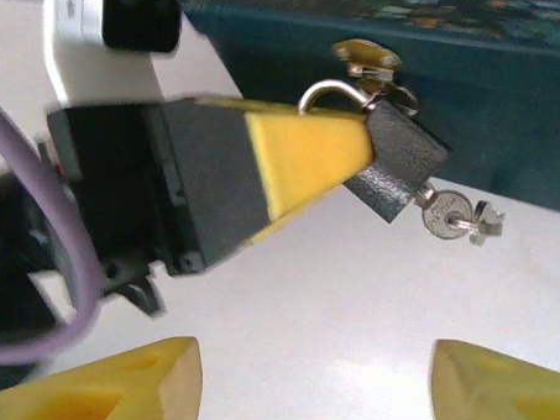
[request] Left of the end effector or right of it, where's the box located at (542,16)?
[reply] right
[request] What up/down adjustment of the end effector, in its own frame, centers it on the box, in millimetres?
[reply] up: 57
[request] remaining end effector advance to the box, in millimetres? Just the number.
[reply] 58
